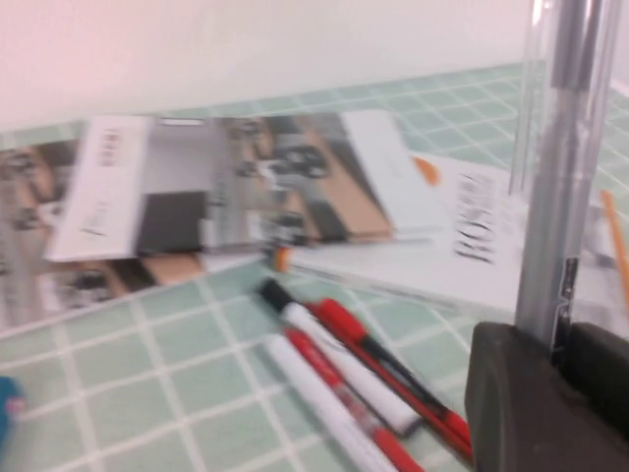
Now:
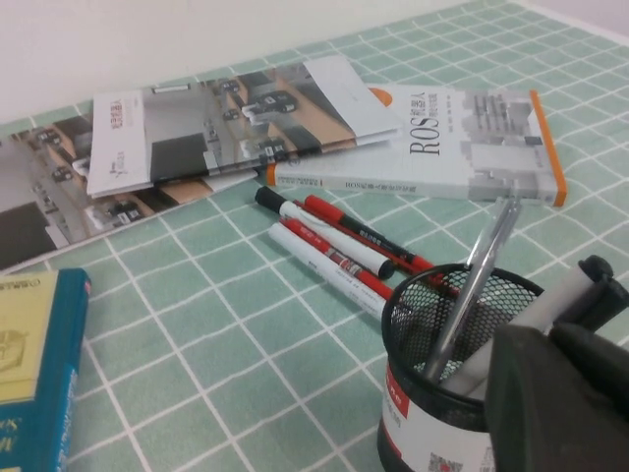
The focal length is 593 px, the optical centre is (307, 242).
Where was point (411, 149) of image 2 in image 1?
[456, 250]
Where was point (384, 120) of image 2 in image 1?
[430, 210]
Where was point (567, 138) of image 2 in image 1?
out of view
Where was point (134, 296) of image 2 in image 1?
[75, 422]
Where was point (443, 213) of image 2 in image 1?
hidden
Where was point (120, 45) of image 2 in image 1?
[128, 64]
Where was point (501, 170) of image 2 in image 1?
hidden
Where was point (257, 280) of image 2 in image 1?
[240, 418]
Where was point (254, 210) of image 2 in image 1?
[252, 306]
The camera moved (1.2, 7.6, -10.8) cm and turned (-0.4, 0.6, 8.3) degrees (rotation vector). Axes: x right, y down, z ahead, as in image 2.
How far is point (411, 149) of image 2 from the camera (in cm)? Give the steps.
Same point in image 1: (456, 250)
Lens distortion: small
With the camera's turn undone = (456, 250) rotated by (0.4, -0.6, -8.3) degrees = (449, 225)
Disparity in y = 225 − 149 = 76 px
Pixels from centre = 225 − 242 = -17 px
Depth = (focal length × move down − pixels from centre × move ahead) / disparity = (593 × 7.6 − (-17) × (-10.8)) / 76 = (4506.8 − 183.6) / 76 = 4323.2 / 76 = 56.9 cm
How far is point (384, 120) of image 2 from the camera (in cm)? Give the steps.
Same point in image 1: (430, 210)
Lens distortion: small
With the camera's turn undone = (430, 210) rotated by (0.4, -0.6, -8.3) degrees = (417, 189)
Disparity in y = 189 − 120 = 69 px
Pixels from centre = 189 − 242 = -53 px
Depth = (focal length × move down − pixels from centre × move ahead) / disparity = (593 × 7.6 − (-53) × (-10.8)) / 69 = (4506.8 − 572.4) / 69 = 3934.4 / 69 = 57.0 cm
